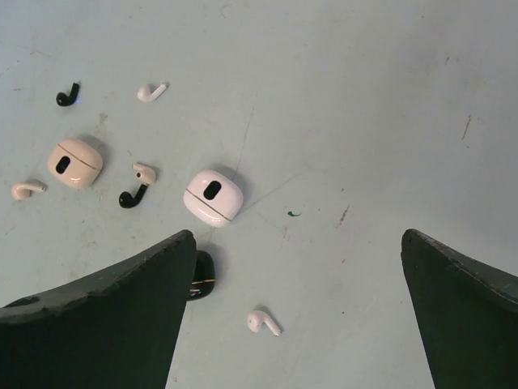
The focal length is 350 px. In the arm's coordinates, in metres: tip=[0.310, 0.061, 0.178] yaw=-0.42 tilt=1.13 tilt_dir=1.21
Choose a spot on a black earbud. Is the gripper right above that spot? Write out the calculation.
Black earbud: pixel (65, 100)
Spot straight below the gripper: (326, 259)
Error right in the picture ≈ -0.281 m
Error up in the picture ≈ 0.176 m
Picture right, in the arm's axes = (cos(yaw), sin(yaw)) = (cos(-0.42), sin(-0.42)) = (0.913, -0.408)
Picture up, in the arm's axes = (-sin(yaw), cos(yaw)) = (0.408, 0.913)
Move = error right × picture right + error up × picture up = -0.281 × (0.913, -0.408) + 0.176 × (0.408, 0.913) = (-0.185, 0.275) m
Goal = tip + move = (0.310, 0.061) + (-0.185, 0.275) = (0.125, 0.336) m
Length of the move = √((-0.185)² + 0.275²) = 0.331 m
Lined up (within 0.02 m)? 0.331 ≥ 0.02, so no
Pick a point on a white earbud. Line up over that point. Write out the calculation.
White earbud: pixel (258, 316)
Spot straight below the gripper: (326, 259)
Error right in the picture ≈ -0.060 m
Error up in the picture ≈ -0.049 m
Picture right, in the arm's axes = (cos(yaw), sin(yaw)) = (cos(-0.42), sin(-0.42)) = (0.913, -0.408)
Picture up, in the arm's axes = (-sin(yaw), cos(yaw)) = (0.408, 0.913)
Move = error right × picture right + error up × picture up = -0.060 × (0.913, -0.408) + (-0.049) × (0.408, 0.913) = (-0.075, -0.020) m
Goal = tip + move = (0.310, 0.061) + (-0.075, -0.020) = (0.235, 0.041) m
Length of the move = √((-0.075)² + (-0.020)²) = 0.078 m
Lined up before the move (within 0.02 m)? 0.078 ≥ 0.02, so no
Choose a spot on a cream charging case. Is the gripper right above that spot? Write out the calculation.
Cream charging case: pixel (213, 196)
Spot straight below the gripper: (326, 259)
Error right in the picture ≈ -0.100 m
Error up in the picture ≈ 0.056 m
Picture right, in the arm's axes = (cos(yaw), sin(yaw)) = (cos(-0.42), sin(-0.42)) = (0.913, -0.408)
Picture up, in the arm's axes = (-sin(yaw), cos(yaw)) = (0.408, 0.913)
Move = error right × picture right + error up × picture up = -0.100 × (0.913, -0.408) + 0.056 × (0.408, 0.913) = (-0.068, 0.092) m
Goal = tip + move = (0.310, 0.061) + (-0.068, 0.092) = (0.242, 0.153) m
Length of the move = √((-0.068)² + 0.092²) = 0.114 m
Lined up (within 0.02 m)? 0.114 ≥ 0.02, so no
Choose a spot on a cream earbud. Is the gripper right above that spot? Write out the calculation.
Cream earbud: pixel (22, 188)
Spot straight below the gripper: (326, 259)
Error right in the picture ≈ -0.314 m
Error up in the picture ≈ 0.076 m
Picture right, in the arm's axes = (cos(yaw), sin(yaw)) = (cos(-0.42), sin(-0.42)) = (0.913, -0.408)
Picture up, in the arm's axes = (-sin(yaw), cos(yaw)) = (0.408, 0.913)
Move = error right × picture right + error up × picture up = -0.314 × (0.913, -0.408) + 0.076 × (0.408, 0.913) = (-0.256, 0.198) m
Goal = tip + move = (0.310, 0.061) + (-0.256, 0.198) = (0.054, 0.259) m
Length of the move = √((-0.256)² + 0.198²) = 0.324 m
Lined up (within 0.02 m)? 0.324 ≥ 0.02, so no
